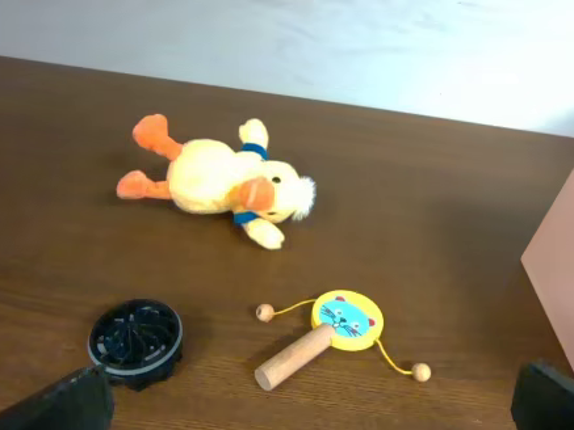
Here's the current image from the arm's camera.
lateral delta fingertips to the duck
left by 7.3 centimetres

